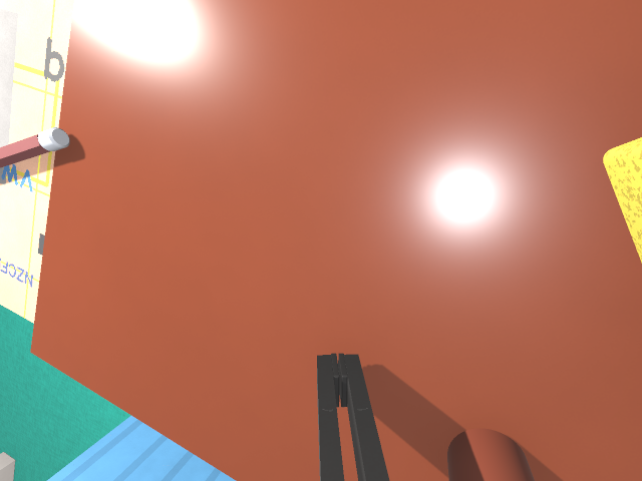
Does the camera see the spot at (319, 249) at a greater distance than the spot at (63, 122)? (yes/no)

No.

How far does the spot at (12, 148) lie from the point of view of this shot in meters? Digits only.

0.172

I need to know: is the spot at (8, 451) nearer the camera than the spot at (161, 28) is? (yes/no)

No.

How much distance lies between the spot at (63, 122) and the spot at (12, 148), point to point in meters? Digits only.

0.030

